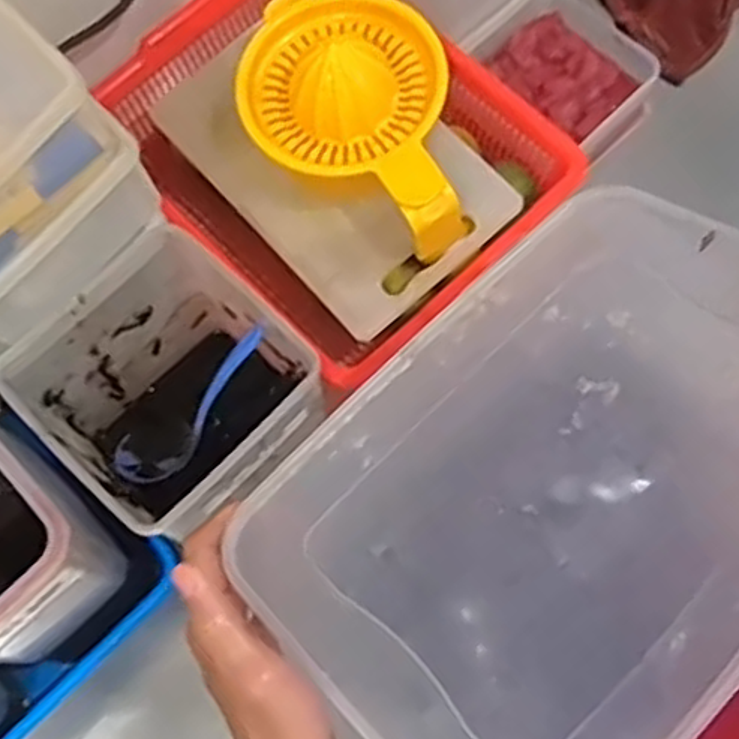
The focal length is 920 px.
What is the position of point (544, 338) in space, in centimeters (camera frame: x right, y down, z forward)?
(8.7, -1.6, 45.3)

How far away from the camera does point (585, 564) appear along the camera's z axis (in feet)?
1.298

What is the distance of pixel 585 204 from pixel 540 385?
0.099 meters

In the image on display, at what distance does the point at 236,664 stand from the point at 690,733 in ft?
0.613

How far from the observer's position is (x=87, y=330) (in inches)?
21.52

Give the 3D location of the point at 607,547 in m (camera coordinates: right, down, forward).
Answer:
(0.104, 0.078, 0.393)

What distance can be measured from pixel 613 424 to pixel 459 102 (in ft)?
1.101

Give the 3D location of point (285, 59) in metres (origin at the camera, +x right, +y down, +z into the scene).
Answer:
(-0.055, -0.206, 0.623)

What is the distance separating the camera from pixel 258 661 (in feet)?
1.280

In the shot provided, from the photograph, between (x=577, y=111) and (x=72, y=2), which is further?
(x=577, y=111)

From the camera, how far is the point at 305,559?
1.417ft

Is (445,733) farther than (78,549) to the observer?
No

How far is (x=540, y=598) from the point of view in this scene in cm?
39.8

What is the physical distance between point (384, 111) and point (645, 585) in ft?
1.158

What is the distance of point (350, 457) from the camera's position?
45.0cm

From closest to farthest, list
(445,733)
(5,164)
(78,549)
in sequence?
1. (445,733)
2. (5,164)
3. (78,549)

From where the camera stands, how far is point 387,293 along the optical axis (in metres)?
0.617

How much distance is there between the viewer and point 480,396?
450 millimetres

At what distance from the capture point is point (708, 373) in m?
0.402

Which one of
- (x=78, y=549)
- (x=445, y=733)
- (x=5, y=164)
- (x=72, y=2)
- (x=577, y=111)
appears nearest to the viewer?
(x=445, y=733)

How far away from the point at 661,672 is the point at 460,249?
0.340 m

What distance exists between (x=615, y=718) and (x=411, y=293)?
1.082 feet

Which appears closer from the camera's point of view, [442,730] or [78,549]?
[442,730]
